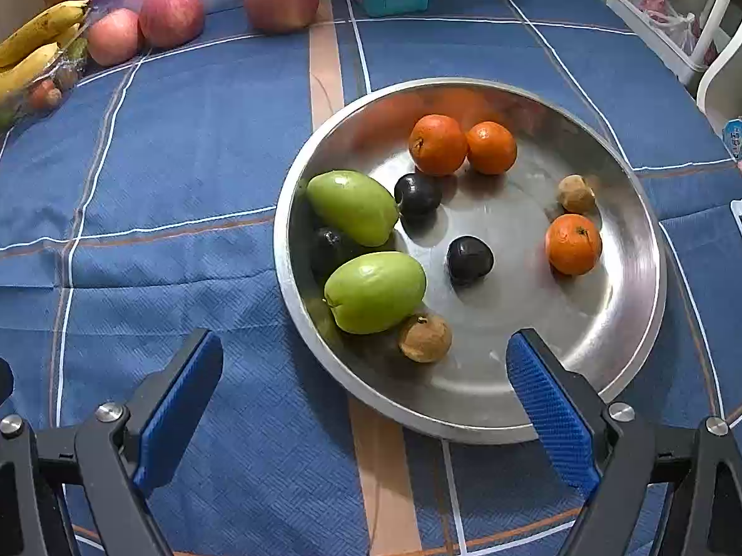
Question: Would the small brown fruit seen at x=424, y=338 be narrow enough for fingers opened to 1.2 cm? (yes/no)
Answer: no

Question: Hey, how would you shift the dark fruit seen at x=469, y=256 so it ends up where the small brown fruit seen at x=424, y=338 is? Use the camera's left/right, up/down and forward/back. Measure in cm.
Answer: left by 2.9 cm, down by 3.8 cm, back by 2.6 cm

